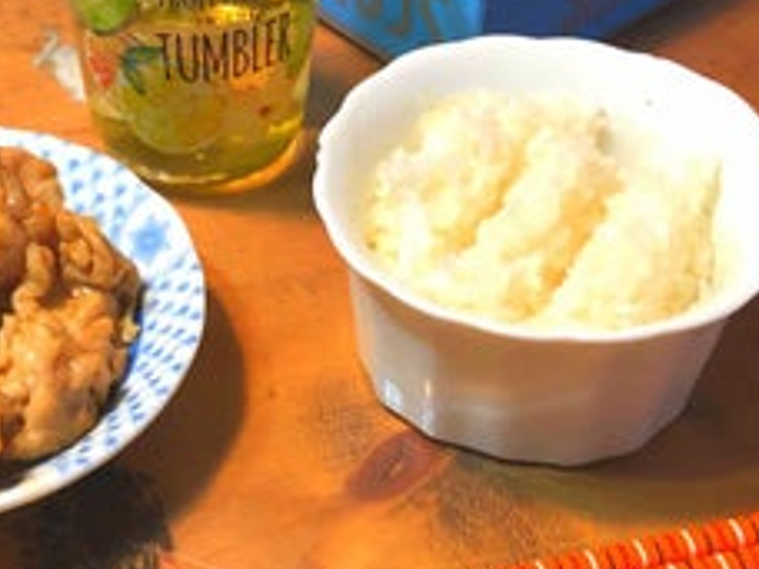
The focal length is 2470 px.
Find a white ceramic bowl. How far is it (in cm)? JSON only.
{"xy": [527, 361], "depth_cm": 50.5}
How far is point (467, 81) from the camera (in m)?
0.565
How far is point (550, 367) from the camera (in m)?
0.506
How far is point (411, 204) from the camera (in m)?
0.537
